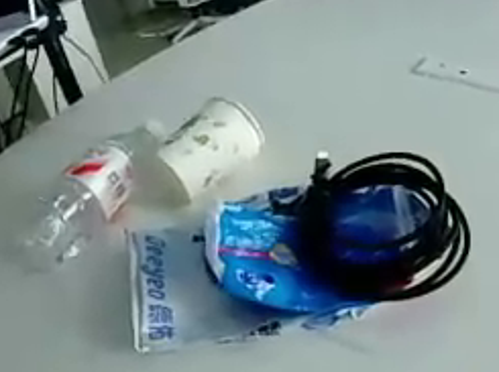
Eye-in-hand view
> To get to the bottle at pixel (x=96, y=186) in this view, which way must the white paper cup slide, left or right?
left
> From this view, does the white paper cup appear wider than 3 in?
no
